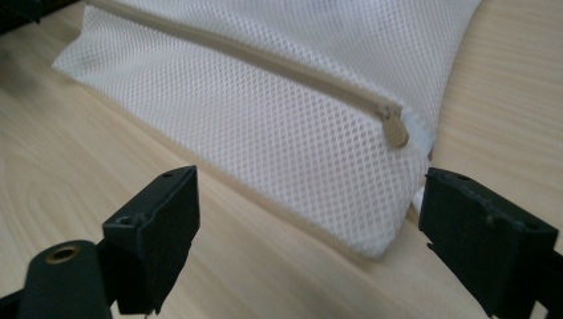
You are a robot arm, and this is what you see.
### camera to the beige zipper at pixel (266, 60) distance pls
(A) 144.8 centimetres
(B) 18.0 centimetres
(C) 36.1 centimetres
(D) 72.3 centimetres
(B)

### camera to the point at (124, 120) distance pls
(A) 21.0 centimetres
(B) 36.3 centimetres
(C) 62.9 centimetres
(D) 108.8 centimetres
(A)

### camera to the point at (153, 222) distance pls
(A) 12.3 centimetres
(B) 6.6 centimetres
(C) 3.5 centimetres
(B)

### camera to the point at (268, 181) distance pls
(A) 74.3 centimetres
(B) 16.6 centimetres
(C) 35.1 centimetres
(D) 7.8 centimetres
(B)

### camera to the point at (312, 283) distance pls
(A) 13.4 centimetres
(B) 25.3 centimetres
(A)

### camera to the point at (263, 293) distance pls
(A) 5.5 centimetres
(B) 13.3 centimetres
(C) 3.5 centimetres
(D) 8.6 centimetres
(B)

